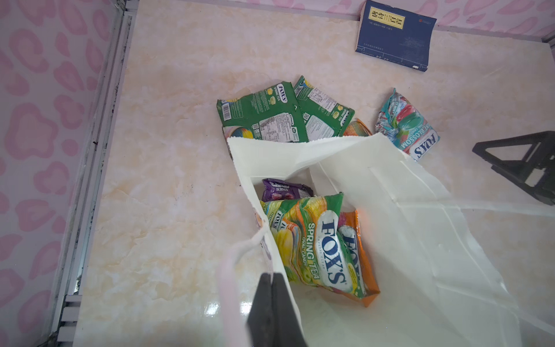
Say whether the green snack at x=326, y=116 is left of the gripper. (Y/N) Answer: N
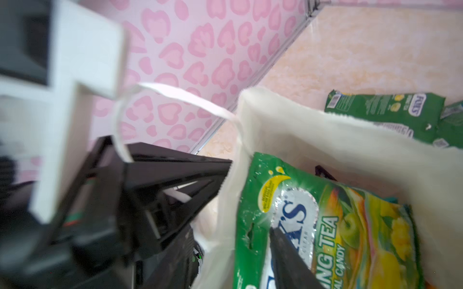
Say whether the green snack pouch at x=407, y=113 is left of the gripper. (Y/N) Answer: N
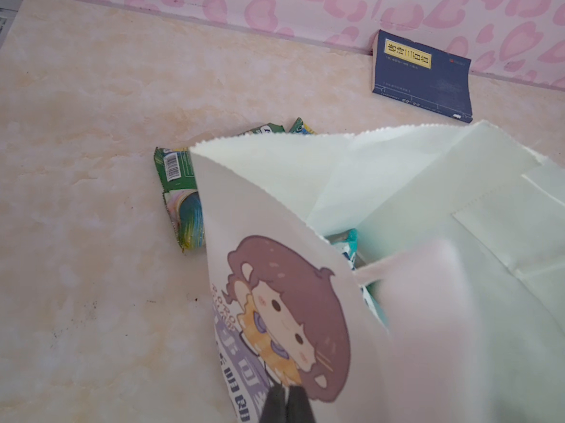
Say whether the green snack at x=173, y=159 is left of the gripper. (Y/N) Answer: Y
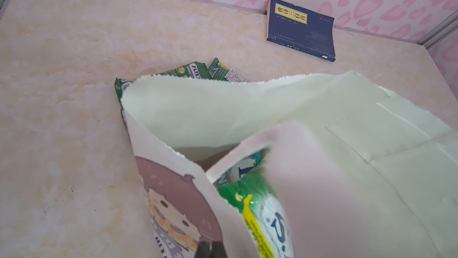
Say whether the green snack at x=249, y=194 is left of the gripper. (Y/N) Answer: N
